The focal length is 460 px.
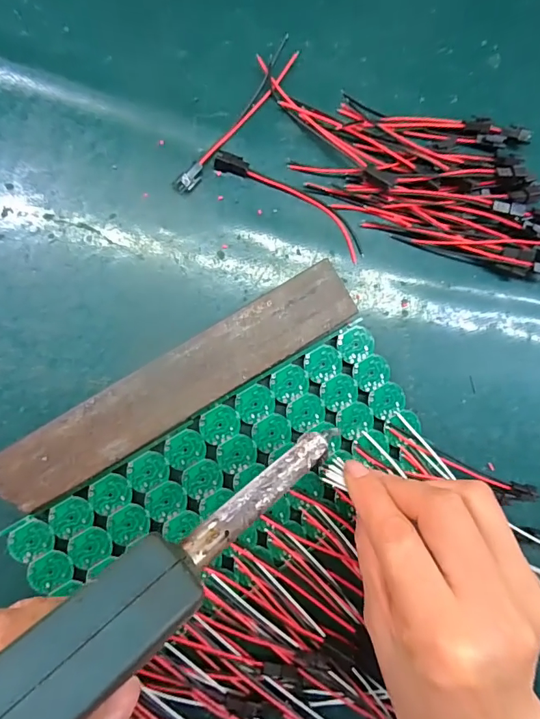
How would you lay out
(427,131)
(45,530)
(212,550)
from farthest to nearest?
(427,131)
(45,530)
(212,550)

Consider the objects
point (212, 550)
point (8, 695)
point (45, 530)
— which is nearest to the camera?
point (8, 695)

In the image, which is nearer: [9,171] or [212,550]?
[212,550]

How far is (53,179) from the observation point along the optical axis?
0.791 ft

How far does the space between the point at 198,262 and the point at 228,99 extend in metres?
0.094

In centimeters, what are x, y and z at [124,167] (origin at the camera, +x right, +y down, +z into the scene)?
(-7.9, -10.4, 24.7)

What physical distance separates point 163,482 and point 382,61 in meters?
0.273

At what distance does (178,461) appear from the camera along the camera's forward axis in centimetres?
24.0

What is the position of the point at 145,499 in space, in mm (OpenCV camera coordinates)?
(-65, 73, 238)

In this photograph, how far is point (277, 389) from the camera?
0.249 meters

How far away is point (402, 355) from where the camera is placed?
10.58 inches

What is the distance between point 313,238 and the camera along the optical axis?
0.262 m

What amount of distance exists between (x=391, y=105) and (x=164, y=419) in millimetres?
225

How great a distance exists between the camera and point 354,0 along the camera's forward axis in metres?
0.267

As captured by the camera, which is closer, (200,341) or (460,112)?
(200,341)

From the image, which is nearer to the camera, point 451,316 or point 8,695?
point 8,695

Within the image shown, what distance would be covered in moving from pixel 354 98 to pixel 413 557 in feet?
0.812

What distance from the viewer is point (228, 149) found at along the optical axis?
25.4 cm

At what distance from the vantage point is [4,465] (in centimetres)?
22.1

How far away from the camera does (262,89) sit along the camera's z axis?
255mm

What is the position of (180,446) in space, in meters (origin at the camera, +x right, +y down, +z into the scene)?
(-0.047, 0.046, 0.241)

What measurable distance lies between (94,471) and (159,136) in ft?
0.596

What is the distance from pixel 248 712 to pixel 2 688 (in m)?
0.162
